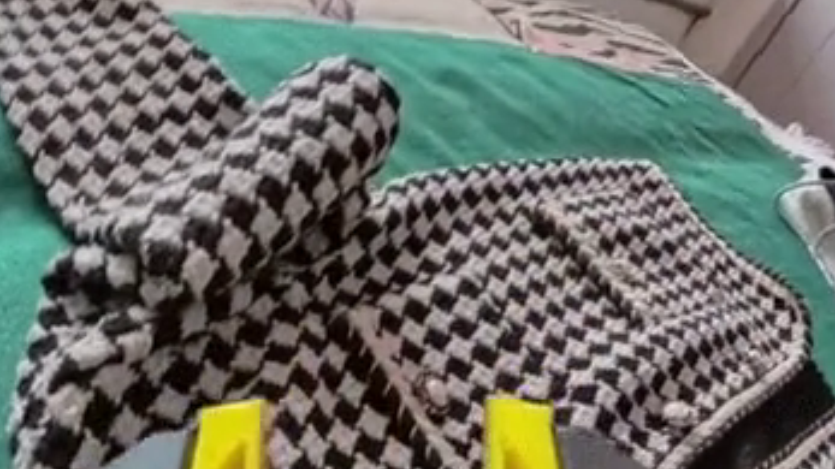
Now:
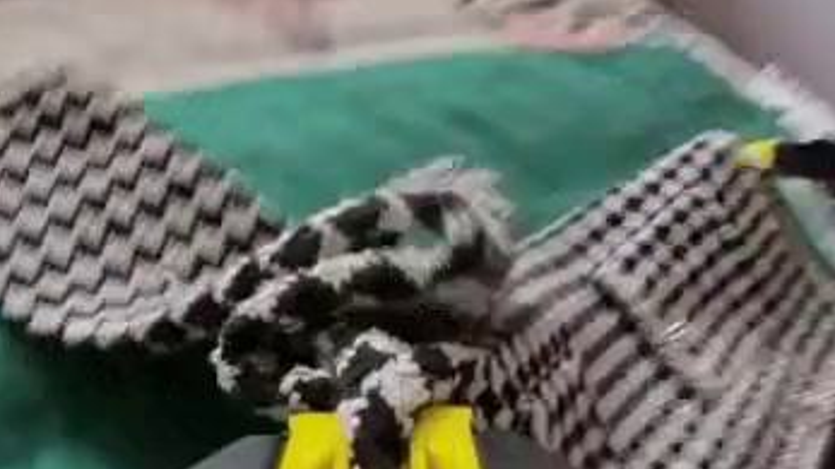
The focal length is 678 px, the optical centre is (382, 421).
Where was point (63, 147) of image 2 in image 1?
[92, 22]
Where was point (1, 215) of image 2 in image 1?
[28, 52]
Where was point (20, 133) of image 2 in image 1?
[62, 8]
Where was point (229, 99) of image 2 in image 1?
[246, 24]
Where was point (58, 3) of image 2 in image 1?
out of view
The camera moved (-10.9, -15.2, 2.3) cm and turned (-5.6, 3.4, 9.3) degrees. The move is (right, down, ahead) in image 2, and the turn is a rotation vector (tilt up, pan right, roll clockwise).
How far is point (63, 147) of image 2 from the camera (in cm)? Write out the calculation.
Same point in image 1: (92, 22)
Lens distortion: too large to triangulate
Depth ≈ 42.1 cm
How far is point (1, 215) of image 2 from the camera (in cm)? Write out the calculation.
Same point in image 1: (28, 52)
Lens distortion: too large to triangulate
Depth ≈ 38.1 cm
